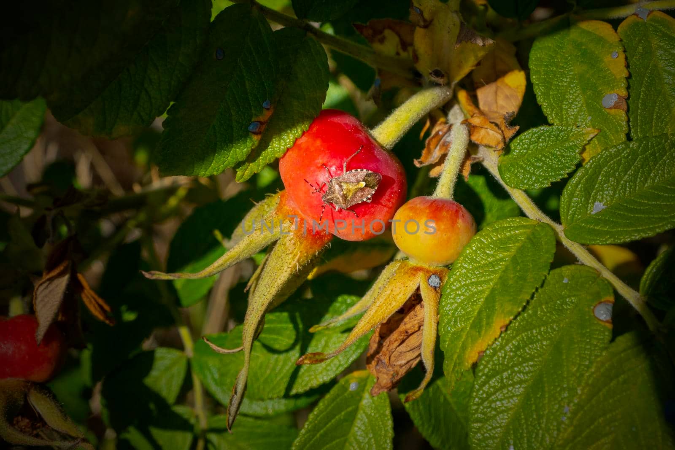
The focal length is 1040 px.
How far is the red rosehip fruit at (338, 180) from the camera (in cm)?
19.7
